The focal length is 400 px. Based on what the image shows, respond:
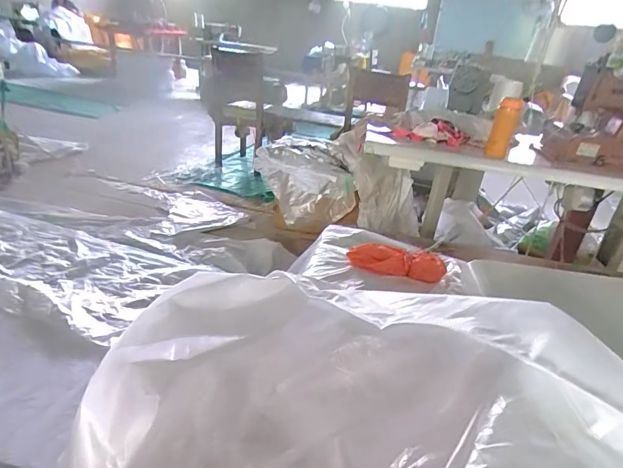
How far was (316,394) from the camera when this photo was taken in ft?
1.96

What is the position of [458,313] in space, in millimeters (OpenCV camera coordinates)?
(178, 96, 489)

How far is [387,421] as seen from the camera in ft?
1.73

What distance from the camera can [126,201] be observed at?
2295 mm

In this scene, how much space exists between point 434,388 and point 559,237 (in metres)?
1.62

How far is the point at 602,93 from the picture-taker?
116.6 centimetres

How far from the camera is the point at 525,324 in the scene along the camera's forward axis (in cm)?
42.8

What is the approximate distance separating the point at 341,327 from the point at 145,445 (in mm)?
439

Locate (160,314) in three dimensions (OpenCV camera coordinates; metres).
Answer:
(-0.302, 0.160, 0.807)

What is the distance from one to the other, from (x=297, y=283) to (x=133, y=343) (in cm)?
34.4

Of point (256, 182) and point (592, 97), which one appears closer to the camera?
point (592, 97)

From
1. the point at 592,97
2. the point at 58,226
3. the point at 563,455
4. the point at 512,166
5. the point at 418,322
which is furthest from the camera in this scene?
the point at 58,226

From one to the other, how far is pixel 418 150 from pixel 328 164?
2.129ft

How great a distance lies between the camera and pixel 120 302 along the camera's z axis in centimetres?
148.0

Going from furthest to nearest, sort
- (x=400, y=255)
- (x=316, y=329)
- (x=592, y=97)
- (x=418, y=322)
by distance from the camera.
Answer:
1. (x=592, y=97)
2. (x=400, y=255)
3. (x=316, y=329)
4. (x=418, y=322)

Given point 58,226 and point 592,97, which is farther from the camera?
point 58,226

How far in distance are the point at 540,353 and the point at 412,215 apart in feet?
5.07

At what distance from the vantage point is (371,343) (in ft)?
1.75

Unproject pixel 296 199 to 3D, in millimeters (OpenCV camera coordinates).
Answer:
(-72, -163, 1925)

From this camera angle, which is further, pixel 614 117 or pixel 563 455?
pixel 614 117

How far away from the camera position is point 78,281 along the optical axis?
61.92 inches

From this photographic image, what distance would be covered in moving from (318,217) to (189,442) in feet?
4.34

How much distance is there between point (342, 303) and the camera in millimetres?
600
